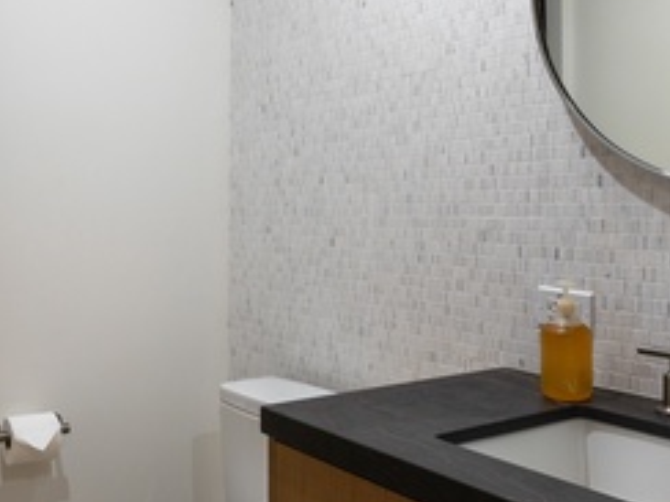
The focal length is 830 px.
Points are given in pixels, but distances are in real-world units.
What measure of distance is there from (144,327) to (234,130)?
58cm

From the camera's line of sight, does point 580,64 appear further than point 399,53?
No

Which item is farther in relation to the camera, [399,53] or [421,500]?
[399,53]

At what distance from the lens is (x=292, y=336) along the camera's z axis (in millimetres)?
2026

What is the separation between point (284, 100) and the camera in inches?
79.7

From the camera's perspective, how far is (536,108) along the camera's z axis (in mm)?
1408

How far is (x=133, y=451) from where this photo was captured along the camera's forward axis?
7.06 feet

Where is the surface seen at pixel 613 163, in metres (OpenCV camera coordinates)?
(0.42, -0.14, 1.30)

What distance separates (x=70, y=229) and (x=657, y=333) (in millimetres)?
1375

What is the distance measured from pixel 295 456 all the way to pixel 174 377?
3.76 feet

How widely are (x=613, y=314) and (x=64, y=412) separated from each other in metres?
1.35

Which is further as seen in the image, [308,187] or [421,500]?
[308,187]

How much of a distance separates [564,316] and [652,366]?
0.15 metres

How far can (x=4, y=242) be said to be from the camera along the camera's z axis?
192cm

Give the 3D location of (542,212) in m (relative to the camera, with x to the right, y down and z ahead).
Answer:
(0.34, -0.07, 1.41)

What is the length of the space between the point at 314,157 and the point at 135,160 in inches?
19.8

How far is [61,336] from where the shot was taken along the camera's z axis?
2.02 metres

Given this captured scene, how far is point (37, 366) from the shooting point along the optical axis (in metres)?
1.99

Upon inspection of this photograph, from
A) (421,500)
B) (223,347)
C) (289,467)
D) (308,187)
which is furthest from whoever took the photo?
(223,347)

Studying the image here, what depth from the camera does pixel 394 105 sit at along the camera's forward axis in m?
1.69

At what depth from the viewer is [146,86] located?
6.94 feet

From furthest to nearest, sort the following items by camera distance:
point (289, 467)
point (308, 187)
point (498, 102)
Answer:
point (308, 187) → point (498, 102) → point (289, 467)

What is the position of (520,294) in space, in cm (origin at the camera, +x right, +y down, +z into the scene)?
(31, 7, 145)
